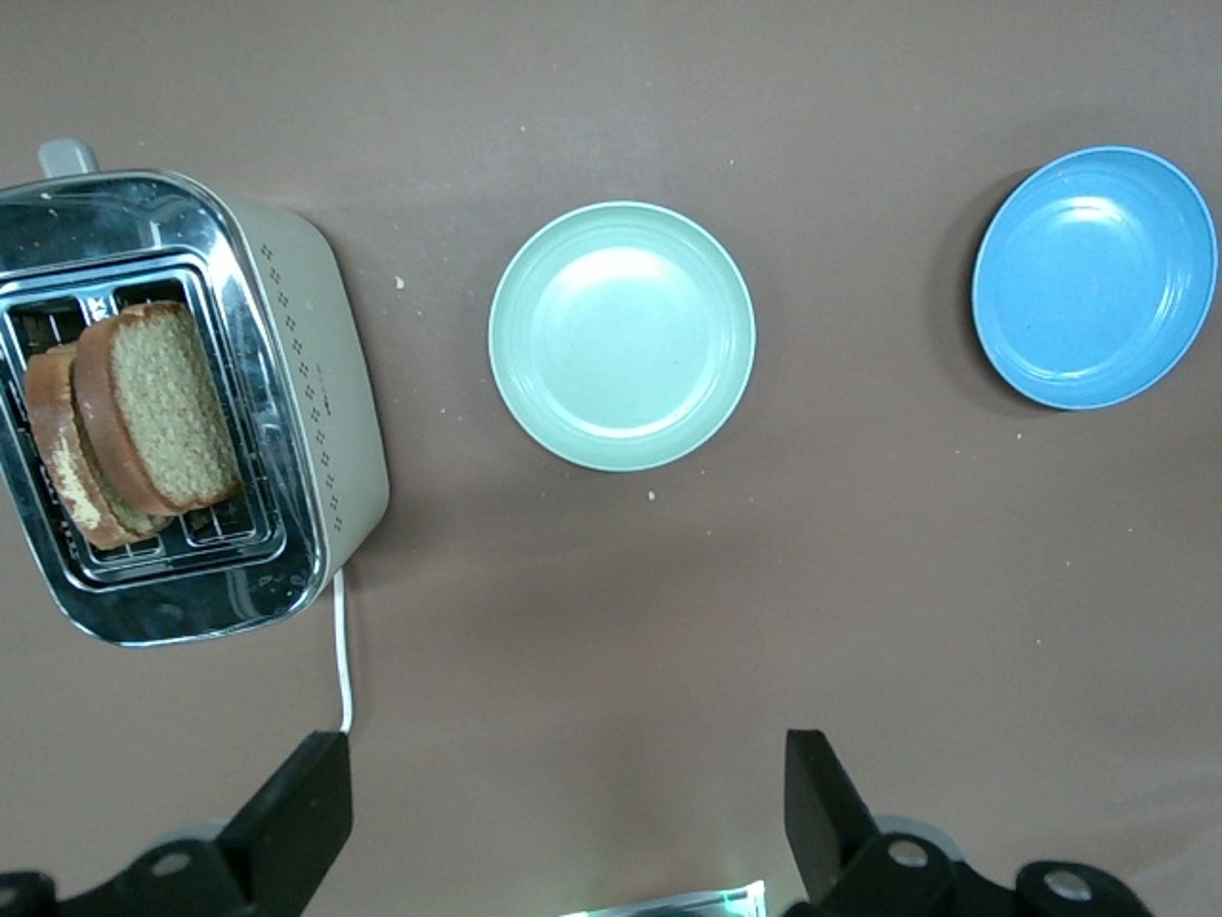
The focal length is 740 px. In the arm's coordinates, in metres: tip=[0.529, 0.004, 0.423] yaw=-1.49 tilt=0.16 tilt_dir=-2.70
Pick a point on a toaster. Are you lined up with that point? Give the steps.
Toaster: pixel (96, 243)
Going straight down, the gripper lands at: (572, 418)
Gap right in the image ~ -0.230 m
Gap up in the image ~ 0.125 m
Image right, in the arm's axes = (cos(yaw), sin(yaw)) = (cos(-1.49), sin(-1.49)) = (0.081, -0.997)
Image up, in the arm's axes = (-sin(yaw), cos(yaw)) = (0.997, 0.081)
Move = gap right * image right + gap up * image up = -0.230 * (0.081, -0.997) + 0.125 * (0.997, 0.081) = (0.106, 0.239) m
Target = tip + move = (0.529, 0.004) + (0.106, 0.239) = (0.635, 0.243) m
Distance to move = sqrt(0.106**2 + 0.239**2) = 0.261 m
Lined up (within 0.02 m)? 0.261 >= 0.02, so no
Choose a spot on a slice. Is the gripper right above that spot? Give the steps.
Slice: pixel (146, 392)
Going straight down, the gripper lands at: (572, 418)
Gap right in the image ~ -0.204 m
Gap up in the image ~ 0.054 m
Image right, in the arm's axes = (cos(yaw), sin(yaw)) = (cos(-1.49), sin(-1.49)) = (0.081, -0.997)
Image up, in the arm's axes = (-sin(yaw), cos(yaw)) = (0.997, 0.081)
Move = gap right * image right + gap up * image up = -0.204 * (0.081, -0.997) + 0.054 * (0.997, 0.081) = (0.037, 0.208) m
Target = tip + move = (0.529, 0.004) + (0.037, 0.208) = (0.566, 0.212) m
Distance to move = sqrt(0.037**2 + 0.208**2) = 0.211 m
Lined up (within 0.02 m)? 0.211 >= 0.02, so no
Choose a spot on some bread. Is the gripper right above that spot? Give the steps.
Bread: pixel (107, 524)
Going straight down, the gripper lands at: (572, 418)
Gap right in the image ~ -0.227 m
Gap up in the image ~ -0.009 m
Image right, in the arm's axes = (cos(yaw), sin(yaw)) = (cos(-1.49), sin(-1.49)) = (0.081, -0.997)
Image up, in the arm's axes = (-sin(yaw), cos(yaw)) = (0.997, 0.081)
Move = gap right * image right + gap up * image up = -0.227 * (0.081, -0.997) + (-0.009) * (0.997, 0.081) = (-0.027, 0.226) m
Target = tip + move = (0.529, 0.004) + (-0.027, 0.226) = (0.502, 0.230) m
Distance to move = sqrt((-0.027)**2 + 0.226**2) = 0.228 m
Lined up (within 0.02 m)? 0.228 >= 0.02, so no
